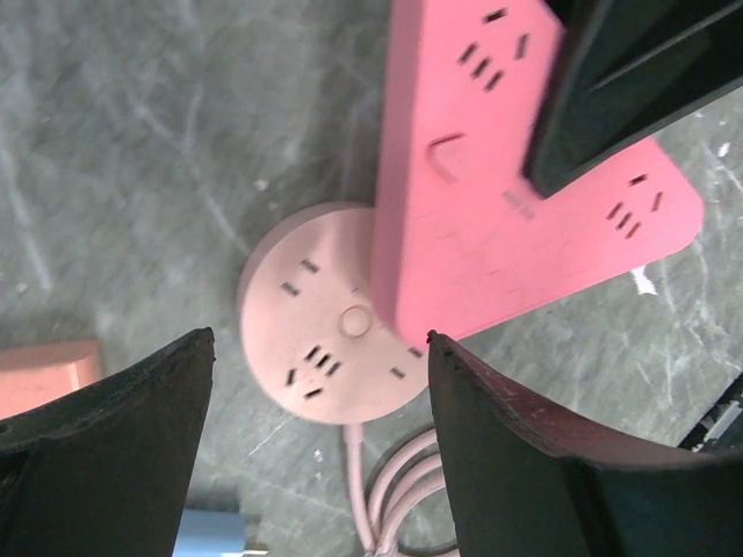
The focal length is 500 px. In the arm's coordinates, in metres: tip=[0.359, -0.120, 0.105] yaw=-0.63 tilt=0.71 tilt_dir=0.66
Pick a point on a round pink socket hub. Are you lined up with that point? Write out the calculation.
Round pink socket hub: pixel (336, 368)
Going straight down, the gripper lands at: (289, 291)
Offset right in the image ~ 0.021 m
Offset up in the image ~ -0.037 m
Image right, in the arm's axes = (cos(yaw), sin(yaw)) = (cos(-0.63), sin(-0.63)) = (0.808, -0.589)
Image up, in the arm's axes = (-sin(yaw), cos(yaw)) = (0.589, 0.808)
Move = offset right * image right + offset up * image up = 0.021 * (0.808, -0.589) + (-0.037) * (0.589, 0.808) = (-0.005, -0.042) m
New position = tip + move = (0.359, -0.120) + (-0.005, -0.042) = (0.354, -0.162) m
Length of the move = sqrt((-0.005)**2 + (-0.042)**2) = 0.042 m
Lined up (within 0.02 m)? 0.042 >= 0.02, so no
